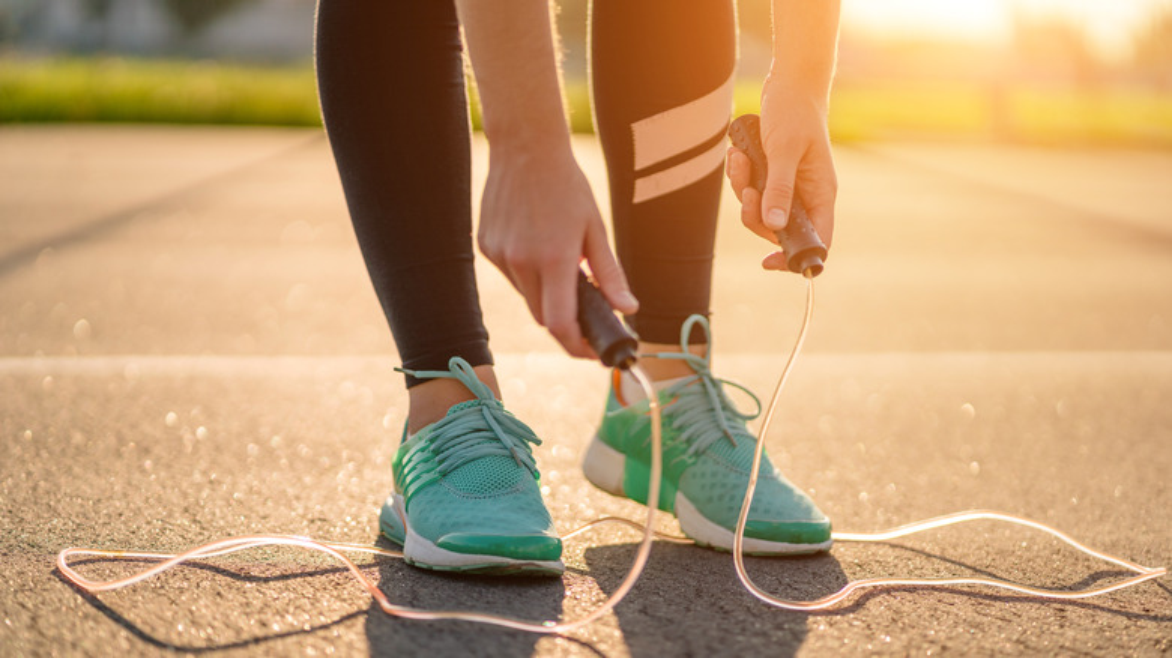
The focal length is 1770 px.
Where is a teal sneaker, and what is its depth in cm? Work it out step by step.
Pixel: (703, 466)
Endpoints: (610, 394), (824, 550)
Apparent size = √((824 − 610)² + (550 − 394)²) = 265 px
True size ≈ 22.2 cm
Distance from the camera = focal length × true size / apparent size = 1770 × 22.2 / 265 = 148.3 cm
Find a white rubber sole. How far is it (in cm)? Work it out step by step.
Pixel: (687, 514)
Endpoints: (582, 463), (825, 550)
Apparent size = √((825 − 582)² + (550 − 463)²) = 258 px
True size ≈ 22.5 cm
Distance from the camera = focal length × true size / apparent size = 1770 × 22.5 / 258 = 154.4 cm
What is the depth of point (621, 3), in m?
1.525
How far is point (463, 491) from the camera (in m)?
1.374
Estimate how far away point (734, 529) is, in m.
1.442
